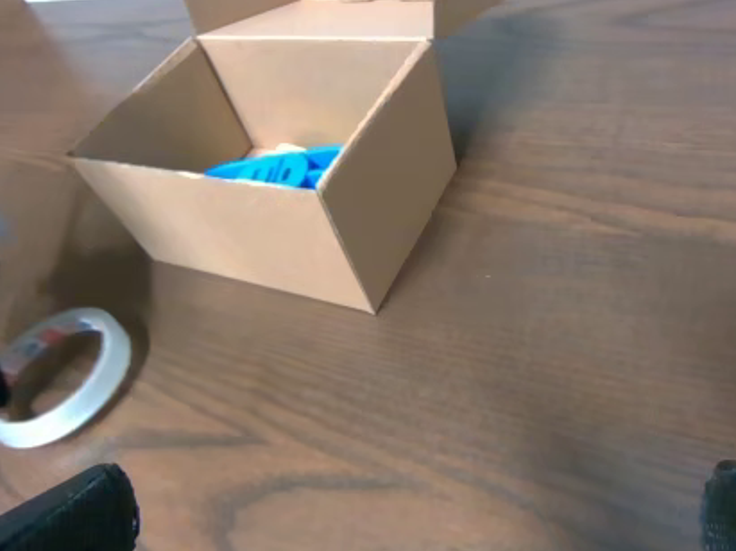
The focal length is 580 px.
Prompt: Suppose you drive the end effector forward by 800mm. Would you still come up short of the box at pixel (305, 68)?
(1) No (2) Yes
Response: 1

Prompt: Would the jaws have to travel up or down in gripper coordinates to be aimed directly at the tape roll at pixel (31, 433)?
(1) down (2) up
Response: 1

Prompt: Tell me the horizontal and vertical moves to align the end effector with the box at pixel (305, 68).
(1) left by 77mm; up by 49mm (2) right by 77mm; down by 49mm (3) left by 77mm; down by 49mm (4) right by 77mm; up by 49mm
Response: 1

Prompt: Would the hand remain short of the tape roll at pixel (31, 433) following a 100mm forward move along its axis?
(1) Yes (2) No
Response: 1

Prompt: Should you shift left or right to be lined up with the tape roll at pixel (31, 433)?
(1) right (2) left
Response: 2

